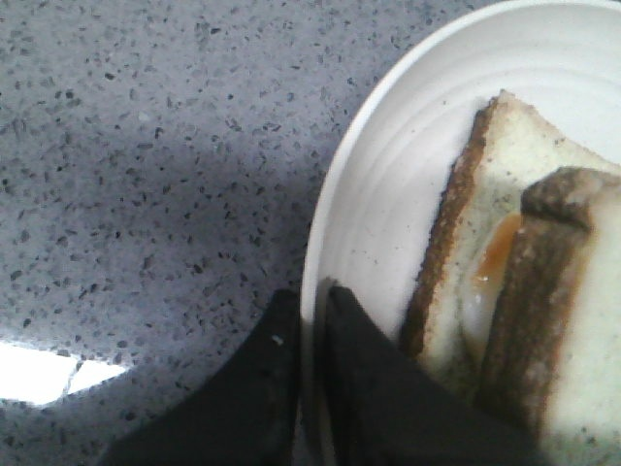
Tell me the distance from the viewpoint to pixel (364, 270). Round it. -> about 0.14 m
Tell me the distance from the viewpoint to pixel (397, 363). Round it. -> about 0.08 m
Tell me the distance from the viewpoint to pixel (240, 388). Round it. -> about 0.07 m
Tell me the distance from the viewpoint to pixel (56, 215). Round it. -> about 0.13 m
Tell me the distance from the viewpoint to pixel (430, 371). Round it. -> about 0.13 m
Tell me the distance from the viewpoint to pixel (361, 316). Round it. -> about 0.10 m
